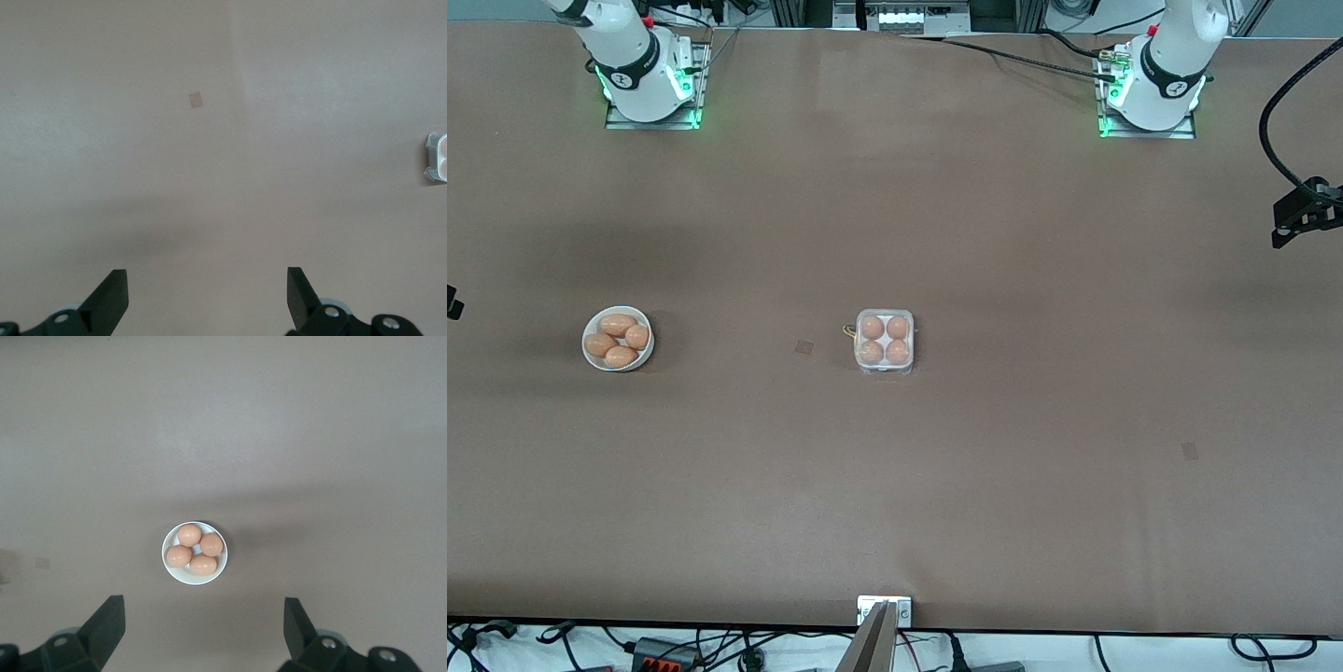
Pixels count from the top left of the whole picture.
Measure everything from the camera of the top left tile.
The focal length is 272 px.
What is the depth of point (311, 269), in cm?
59.9
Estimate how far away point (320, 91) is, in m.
0.559
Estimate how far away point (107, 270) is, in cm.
59.0
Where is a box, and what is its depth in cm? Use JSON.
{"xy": [436, 158], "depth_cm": 55.8}
